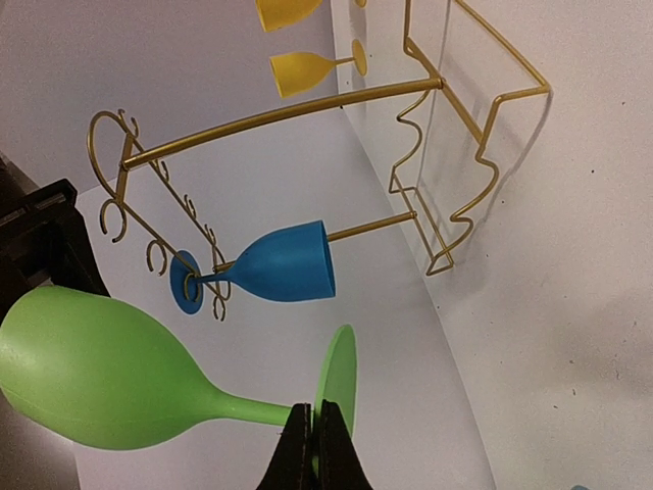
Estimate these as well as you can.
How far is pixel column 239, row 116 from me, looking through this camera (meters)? 0.916
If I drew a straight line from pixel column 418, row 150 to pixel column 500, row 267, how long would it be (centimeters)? 22.3
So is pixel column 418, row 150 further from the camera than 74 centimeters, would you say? No
